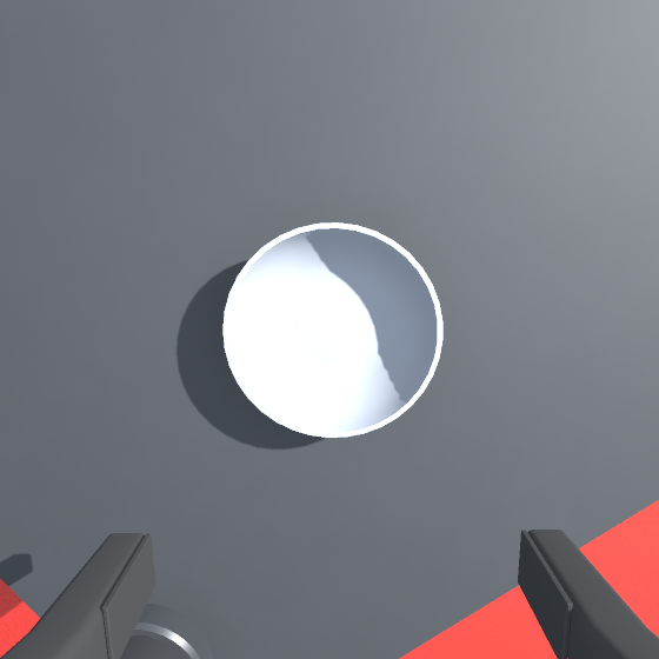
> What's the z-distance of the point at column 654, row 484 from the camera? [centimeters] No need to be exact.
33
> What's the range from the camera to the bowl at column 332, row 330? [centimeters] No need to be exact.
31
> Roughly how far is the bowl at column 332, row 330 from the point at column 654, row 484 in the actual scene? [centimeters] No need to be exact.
23
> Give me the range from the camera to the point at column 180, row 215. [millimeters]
299
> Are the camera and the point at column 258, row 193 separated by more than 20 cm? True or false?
true
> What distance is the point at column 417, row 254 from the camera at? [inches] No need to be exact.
12
